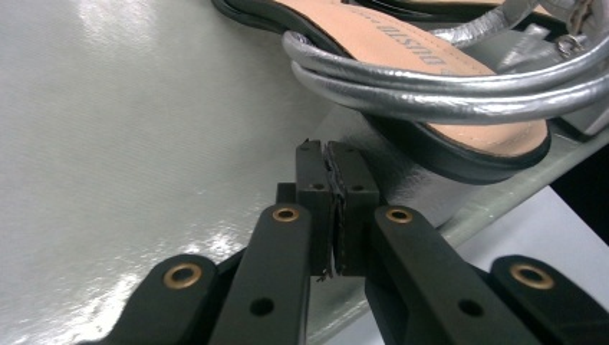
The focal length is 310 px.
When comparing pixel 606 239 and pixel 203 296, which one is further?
pixel 606 239

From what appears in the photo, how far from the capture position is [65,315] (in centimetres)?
23.0

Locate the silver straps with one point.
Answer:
(431, 86)

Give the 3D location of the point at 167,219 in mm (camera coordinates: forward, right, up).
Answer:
(293, -128, -45)

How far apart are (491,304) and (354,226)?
38mm

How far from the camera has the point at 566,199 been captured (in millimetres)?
469

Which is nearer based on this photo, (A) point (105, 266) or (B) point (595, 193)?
(A) point (105, 266)

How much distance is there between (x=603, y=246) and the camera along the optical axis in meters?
0.432

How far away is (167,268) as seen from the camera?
6.8cm

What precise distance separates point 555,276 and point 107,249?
30.3cm

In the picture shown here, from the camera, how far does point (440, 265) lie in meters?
0.063

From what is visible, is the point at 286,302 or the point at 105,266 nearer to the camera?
the point at 286,302

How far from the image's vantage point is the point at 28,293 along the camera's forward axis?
231 millimetres

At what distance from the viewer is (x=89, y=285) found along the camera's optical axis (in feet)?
0.810

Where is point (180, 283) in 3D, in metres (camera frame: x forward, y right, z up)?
(0.064, -0.025, -0.023)

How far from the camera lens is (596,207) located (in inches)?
18.86

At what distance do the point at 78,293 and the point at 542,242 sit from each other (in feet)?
1.686
